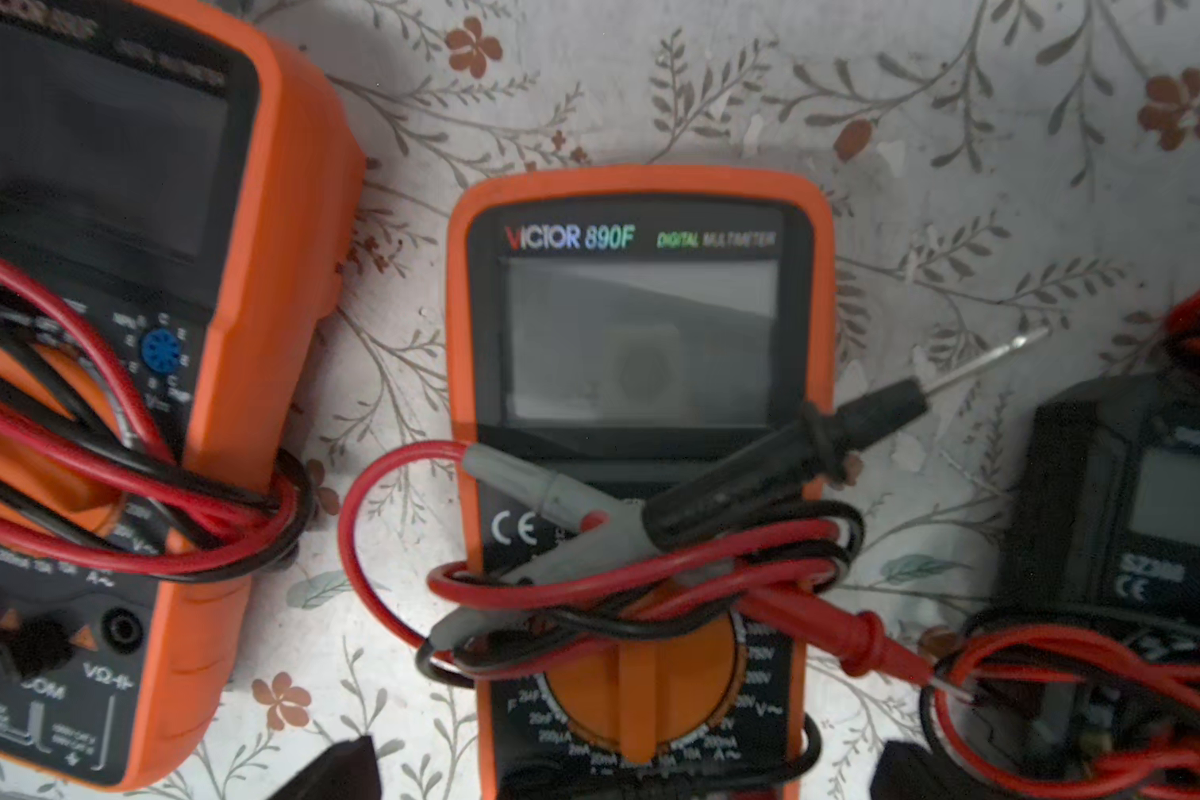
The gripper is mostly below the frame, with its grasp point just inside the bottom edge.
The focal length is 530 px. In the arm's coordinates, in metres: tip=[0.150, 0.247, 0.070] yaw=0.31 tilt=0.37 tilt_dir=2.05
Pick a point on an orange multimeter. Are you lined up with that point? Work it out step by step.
Orange multimeter: pixel (641, 348)
Where the gripper would land: (641, 690)
Gap right in the image: about -0.001 m
Gap up in the image: about 0.073 m
Image right, in the arm's axes = (cos(yaw), sin(yaw)) = (cos(0.31), sin(0.31)) = (0.952, 0.305)
Image up, in the arm's axes = (-sin(yaw), cos(yaw)) = (-0.305, 0.952)
Move = gap right * image right + gap up * image up = -0.001 * (0.952, 0.305) + 0.073 * (-0.305, 0.952) = (-0.023, 0.069) m
Target = tip + move = (0.150, 0.247) + (-0.023, 0.069) = (0.127, 0.316) m
Length of the move = sqrt((-0.023)^2 + 0.069^2) = 0.073 m
Lined up (within 0.02 m)? 0.073 >= 0.02, so no
